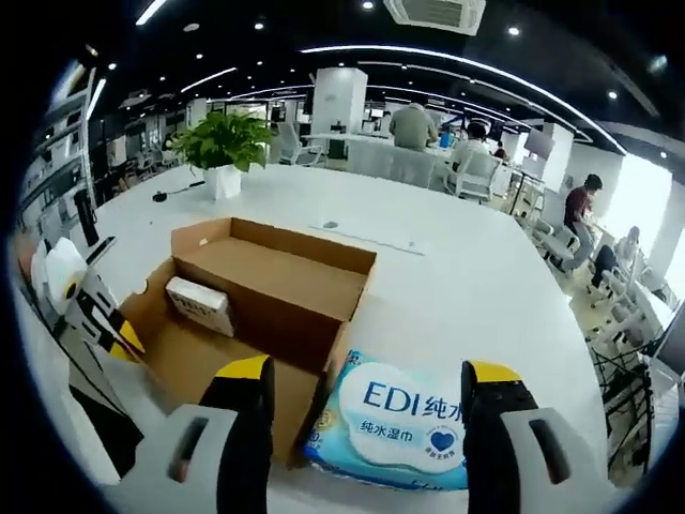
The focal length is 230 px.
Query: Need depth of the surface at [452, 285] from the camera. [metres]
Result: 0.431 metres
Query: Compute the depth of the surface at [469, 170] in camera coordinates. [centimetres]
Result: 207.3 centimetres
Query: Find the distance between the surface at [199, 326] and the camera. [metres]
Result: 0.275 metres
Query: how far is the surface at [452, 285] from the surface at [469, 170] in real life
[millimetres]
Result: 2176 millimetres
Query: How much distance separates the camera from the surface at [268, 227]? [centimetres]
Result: 38.1 centimetres
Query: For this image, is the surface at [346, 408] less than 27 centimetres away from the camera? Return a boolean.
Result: true
